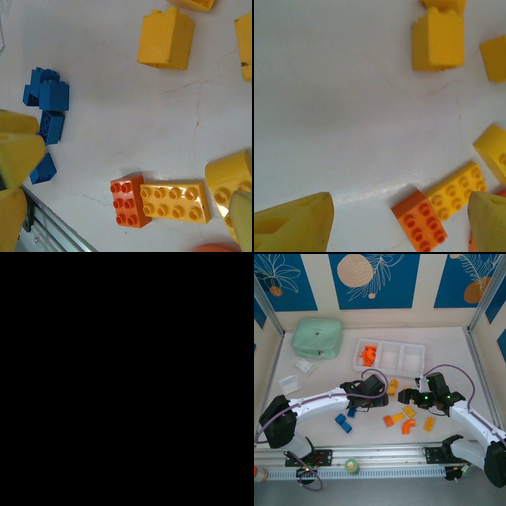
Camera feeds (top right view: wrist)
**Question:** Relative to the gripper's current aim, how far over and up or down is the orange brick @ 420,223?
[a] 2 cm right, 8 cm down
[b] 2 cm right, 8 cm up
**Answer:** a

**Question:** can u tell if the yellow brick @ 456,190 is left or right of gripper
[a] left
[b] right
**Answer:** b

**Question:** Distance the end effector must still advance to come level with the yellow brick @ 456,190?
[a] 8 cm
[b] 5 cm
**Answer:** a

